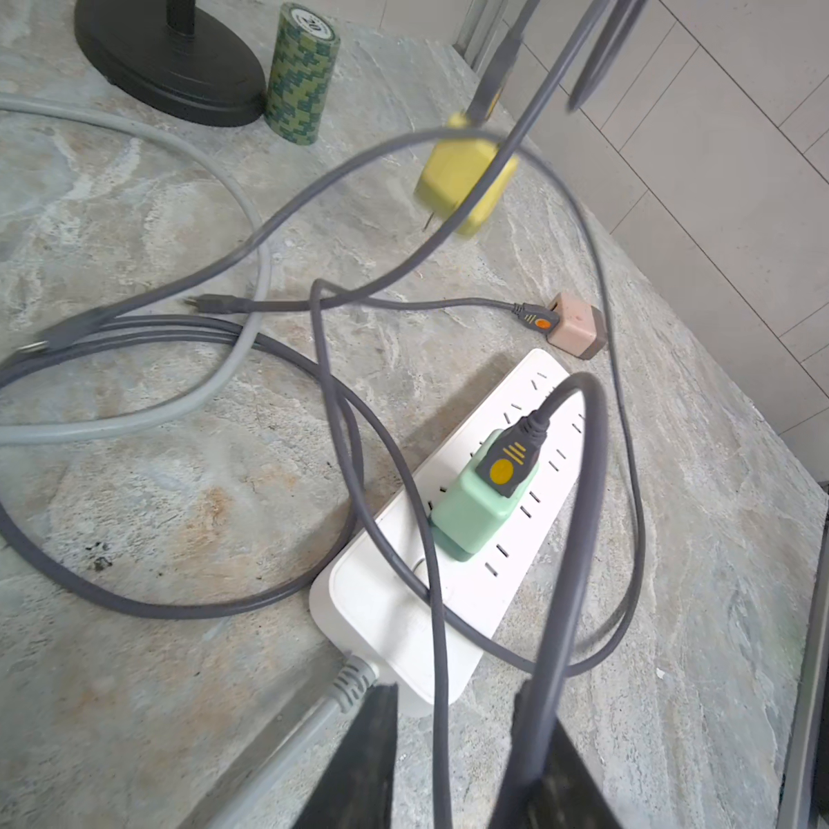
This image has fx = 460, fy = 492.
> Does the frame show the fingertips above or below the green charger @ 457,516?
below
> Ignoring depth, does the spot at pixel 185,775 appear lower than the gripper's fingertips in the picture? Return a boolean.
true
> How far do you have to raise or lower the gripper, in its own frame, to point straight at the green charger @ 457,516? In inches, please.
1.2 in down
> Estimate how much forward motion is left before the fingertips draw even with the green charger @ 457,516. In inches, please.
3.9 in
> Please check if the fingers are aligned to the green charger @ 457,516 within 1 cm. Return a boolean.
false
